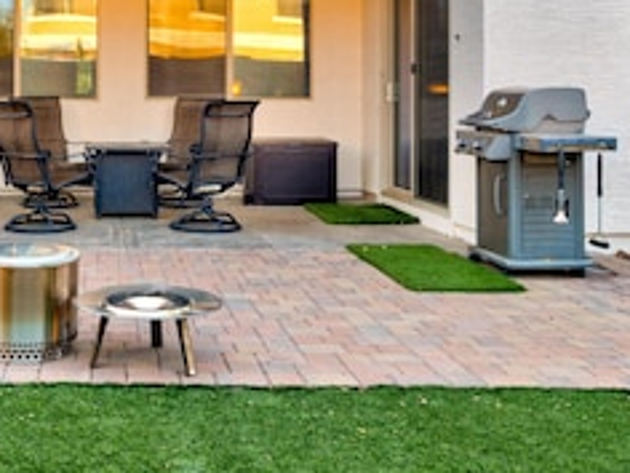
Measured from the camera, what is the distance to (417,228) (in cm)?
793

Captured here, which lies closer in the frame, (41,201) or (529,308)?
(529,308)

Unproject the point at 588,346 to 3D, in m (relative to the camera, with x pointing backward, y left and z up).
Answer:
(-4.57, -1.26, -0.49)

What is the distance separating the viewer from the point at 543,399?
12.3 feet

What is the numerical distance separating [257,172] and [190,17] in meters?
2.03

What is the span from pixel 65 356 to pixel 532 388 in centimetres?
197

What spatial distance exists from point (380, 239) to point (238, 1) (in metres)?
3.79

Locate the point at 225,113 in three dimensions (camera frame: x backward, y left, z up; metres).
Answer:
(-7.19, 0.76, 1.03)

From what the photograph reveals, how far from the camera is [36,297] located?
3.68m

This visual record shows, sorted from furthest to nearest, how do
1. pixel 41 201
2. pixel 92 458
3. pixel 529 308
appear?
1. pixel 41 201
2. pixel 529 308
3. pixel 92 458

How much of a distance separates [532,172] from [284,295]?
6.40 ft

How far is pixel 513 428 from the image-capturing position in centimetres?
339

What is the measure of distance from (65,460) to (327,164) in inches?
264

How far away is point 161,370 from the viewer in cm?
376

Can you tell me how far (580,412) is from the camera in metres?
3.62

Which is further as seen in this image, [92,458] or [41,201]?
[41,201]

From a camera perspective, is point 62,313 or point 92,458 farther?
point 62,313

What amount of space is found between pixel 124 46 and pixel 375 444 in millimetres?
7282

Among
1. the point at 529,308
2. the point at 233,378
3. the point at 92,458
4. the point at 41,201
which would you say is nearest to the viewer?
the point at 92,458

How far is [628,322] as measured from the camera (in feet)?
16.7

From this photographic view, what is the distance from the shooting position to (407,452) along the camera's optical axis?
310cm

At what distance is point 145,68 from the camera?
9.55 metres

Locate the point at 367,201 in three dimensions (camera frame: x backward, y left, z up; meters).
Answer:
(-9.61, -0.51, 0.40)
